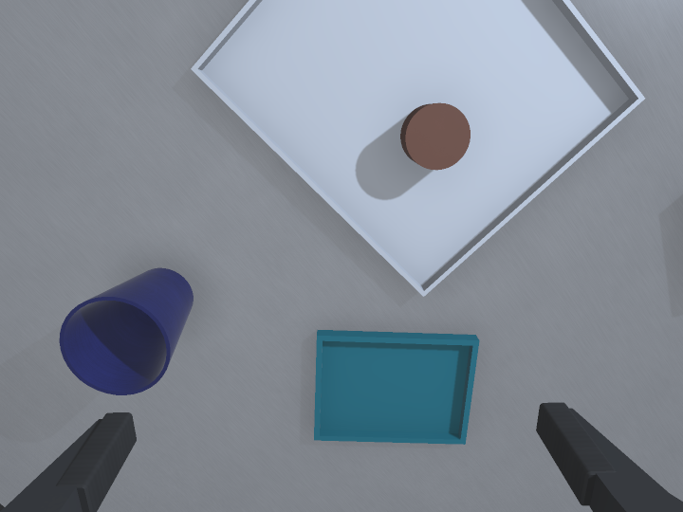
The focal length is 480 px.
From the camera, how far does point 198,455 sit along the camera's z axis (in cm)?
52.3

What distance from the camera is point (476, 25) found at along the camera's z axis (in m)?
0.399

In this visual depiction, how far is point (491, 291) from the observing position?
471 mm

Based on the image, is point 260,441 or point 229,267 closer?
point 229,267

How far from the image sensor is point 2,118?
0.419 meters

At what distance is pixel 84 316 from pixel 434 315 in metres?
0.315

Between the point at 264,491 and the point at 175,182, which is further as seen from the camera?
the point at 264,491

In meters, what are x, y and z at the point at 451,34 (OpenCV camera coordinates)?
(0.092, -0.186, 0.401)

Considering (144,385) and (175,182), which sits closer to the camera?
(144,385)

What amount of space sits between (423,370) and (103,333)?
30.5cm

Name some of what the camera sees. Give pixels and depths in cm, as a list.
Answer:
- cylinder (435, 136): 39.2 cm
- tray (403, 61): 40.6 cm
- cup (126, 334): 43.7 cm

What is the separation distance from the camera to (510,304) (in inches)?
18.71

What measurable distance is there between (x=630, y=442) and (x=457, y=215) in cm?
32.9

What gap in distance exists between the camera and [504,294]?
47.2 centimetres

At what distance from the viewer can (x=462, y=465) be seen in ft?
1.739

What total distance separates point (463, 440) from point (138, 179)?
1.370 ft

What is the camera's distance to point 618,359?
1.622ft

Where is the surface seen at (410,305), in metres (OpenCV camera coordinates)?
(0.068, 0.050, 0.474)
